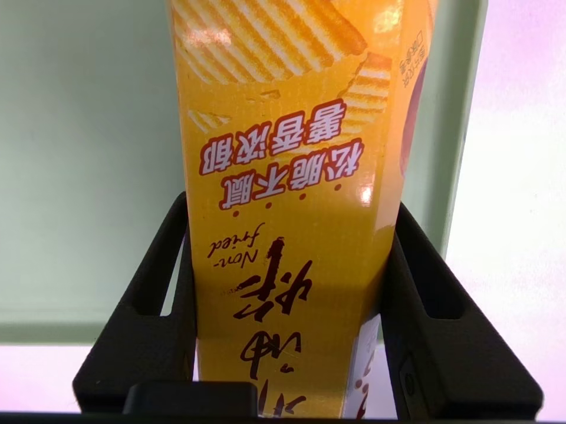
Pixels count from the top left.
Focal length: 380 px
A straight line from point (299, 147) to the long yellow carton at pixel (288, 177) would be 0.7 cm long.
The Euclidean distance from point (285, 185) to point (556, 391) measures 25.6 cm.
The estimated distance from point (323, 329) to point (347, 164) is 4.4 cm.
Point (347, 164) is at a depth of 8.4 cm.
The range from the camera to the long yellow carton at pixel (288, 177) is 8.5 cm.
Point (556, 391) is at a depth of 24.5 cm.
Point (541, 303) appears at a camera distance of 21.7 cm.
